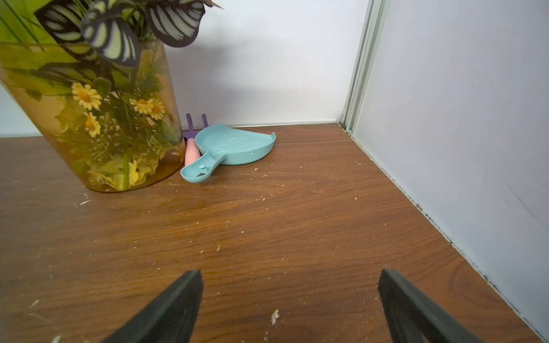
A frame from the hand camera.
Input: What's the camera depth reading for pixel <267, 25>? Answer in a sentence.
Output: The camera is 39.4 cm from pixel <267, 25>.
Input: What's the camera depth reading for pixel <419, 45>? Answer in a sentence.
Output: The camera is 33.2 cm from pixel <419, 45>.
Input: What's the camera depth reading for pixel <450, 181>? Answer in a sentence.
Output: The camera is 29.6 cm from pixel <450, 181>.
Input: What's the camera depth reading for pixel <244, 233>? Answer in a sentence.
Output: The camera is 23.5 cm from pixel <244, 233>.
Input: What's the camera depth reading for pixel <143, 316>? Answer in a sentence.
Output: The camera is 6.2 cm from pixel <143, 316>.
Input: What's the camera depth reading for pixel <507, 194>? Answer in a sentence.
Output: The camera is 23.1 cm from pixel <507, 194>.
Input: If you stretched a string from pixel <244, 233> straight to pixel <419, 45>, how long would it be? Tell me briefly.
Output: Roughly 40.7 cm in a straight line.
